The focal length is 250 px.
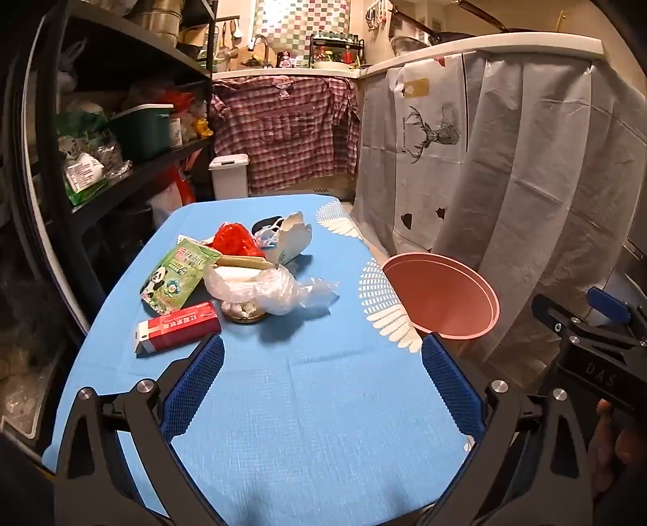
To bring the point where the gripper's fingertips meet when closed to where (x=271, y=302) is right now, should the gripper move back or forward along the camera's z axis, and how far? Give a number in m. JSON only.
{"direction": "forward", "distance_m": 0.129}

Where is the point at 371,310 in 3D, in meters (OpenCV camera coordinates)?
(0.064, 0.063, 0.326)

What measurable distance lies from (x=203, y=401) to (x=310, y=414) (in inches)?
4.26

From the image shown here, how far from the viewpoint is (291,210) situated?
0.61 metres

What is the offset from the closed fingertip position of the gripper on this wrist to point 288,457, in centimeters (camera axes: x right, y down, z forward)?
(-3.0, 13.3, 3.5)

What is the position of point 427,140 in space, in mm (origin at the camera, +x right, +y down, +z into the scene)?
(301, -358, 617)

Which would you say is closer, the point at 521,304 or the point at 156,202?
the point at 521,304

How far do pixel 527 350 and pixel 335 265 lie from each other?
1.413 feet

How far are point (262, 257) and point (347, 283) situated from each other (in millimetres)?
132

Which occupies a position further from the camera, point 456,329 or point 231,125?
point 231,125

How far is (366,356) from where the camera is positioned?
0.864 ft

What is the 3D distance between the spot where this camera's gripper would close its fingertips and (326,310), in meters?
0.20

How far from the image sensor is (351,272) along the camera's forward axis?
0.40m

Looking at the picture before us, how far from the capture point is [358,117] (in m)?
1.21

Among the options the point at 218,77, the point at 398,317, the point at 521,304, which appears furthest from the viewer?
the point at 218,77

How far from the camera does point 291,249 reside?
38.6cm

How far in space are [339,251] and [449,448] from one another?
13.98 inches

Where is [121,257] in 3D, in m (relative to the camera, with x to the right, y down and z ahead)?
(-0.556, -0.016, 0.517)

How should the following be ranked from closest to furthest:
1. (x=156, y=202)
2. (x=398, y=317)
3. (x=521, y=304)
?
(x=398, y=317)
(x=521, y=304)
(x=156, y=202)

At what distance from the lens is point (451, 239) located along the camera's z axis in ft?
1.80

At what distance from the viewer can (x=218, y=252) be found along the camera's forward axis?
0.33m

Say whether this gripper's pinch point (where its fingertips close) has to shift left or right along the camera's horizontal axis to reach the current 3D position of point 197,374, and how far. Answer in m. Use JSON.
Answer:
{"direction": "left", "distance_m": 0.050}

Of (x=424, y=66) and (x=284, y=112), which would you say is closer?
(x=424, y=66)

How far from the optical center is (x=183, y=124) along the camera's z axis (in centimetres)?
93.4

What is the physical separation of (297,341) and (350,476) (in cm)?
16.4

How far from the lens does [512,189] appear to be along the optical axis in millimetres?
399

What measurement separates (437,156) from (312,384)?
658mm
